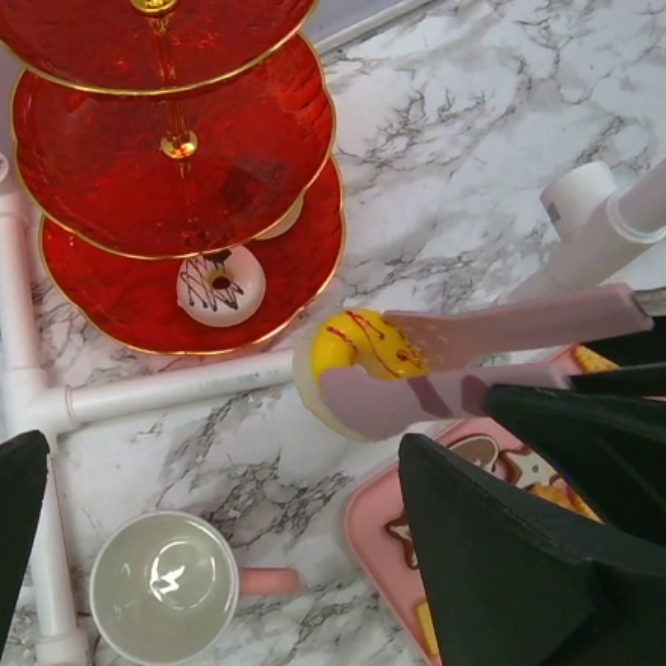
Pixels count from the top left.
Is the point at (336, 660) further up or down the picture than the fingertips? down
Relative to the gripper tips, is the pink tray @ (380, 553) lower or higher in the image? lower
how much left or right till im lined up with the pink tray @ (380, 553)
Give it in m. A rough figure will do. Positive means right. 0.10
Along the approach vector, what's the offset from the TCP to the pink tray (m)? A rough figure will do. 0.09
